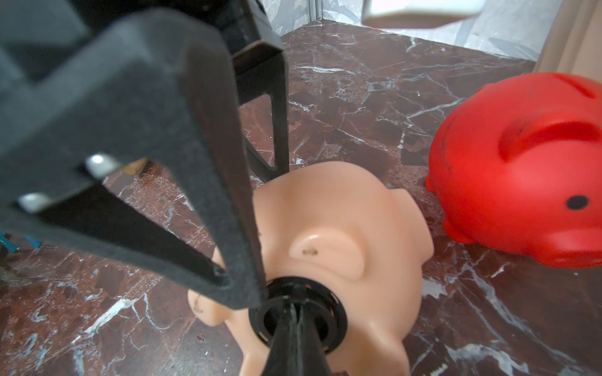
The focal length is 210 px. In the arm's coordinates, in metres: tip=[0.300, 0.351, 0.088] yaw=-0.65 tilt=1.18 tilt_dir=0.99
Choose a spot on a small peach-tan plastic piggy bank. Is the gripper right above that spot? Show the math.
Small peach-tan plastic piggy bank: pixel (345, 235)
Where the gripper would land: (295, 310)
Error right in the image ≈ 0.024 m
Error up in the image ≈ 0.016 m
Image right, in the arm's axes = (cos(yaw), sin(yaw)) = (cos(-0.65), sin(-0.65)) = (0.796, -0.605)
Image up, in the arm's axes = (-sin(yaw), cos(yaw)) = (0.605, 0.796)
Move = error right × image right + error up × image up = 0.024 × (0.796, -0.605) + 0.016 × (0.605, 0.796) = (0.029, -0.002) m
Goal = tip + move = (0.300, 0.351) + (0.029, -0.002) = (0.329, 0.349) m
Distance to move = √(0.029² + (-0.002)²) = 0.029 m
Lined up (within 0.02 m)? 0.029 ≥ 0.02, so no
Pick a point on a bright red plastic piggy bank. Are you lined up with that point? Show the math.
Bright red plastic piggy bank: pixel (515, 176)
Where the gripper would land: (295, 310)
Error right in the image ≈ 0.120 m
Error up in the image ≈ 0.056 m
Image right, in the arm's axes = (cos(yaw), sin(yaw)) = (cos(-0.65), sin(-0.65)) = (0.796, -0.605)
Image up, in the arm's axes = (-sin(yaw), cos(yaw)) = (0.605, 0.796)
Move = error right × image right + error up × image up = 0.120 × (0.796, -0.605) + 0.056 × (0.605, 0.796) = (0.129, -0.028) m
Goal = tip + move = (0.300, 0.351) + (0.129, -0.028) = (0.429, 0.323) m
Distance to move = √(0.129² + (-0.028)²) = 0.132 m
Lined up (within 0.02 m)? 0.132 ≥ 0.02, so no
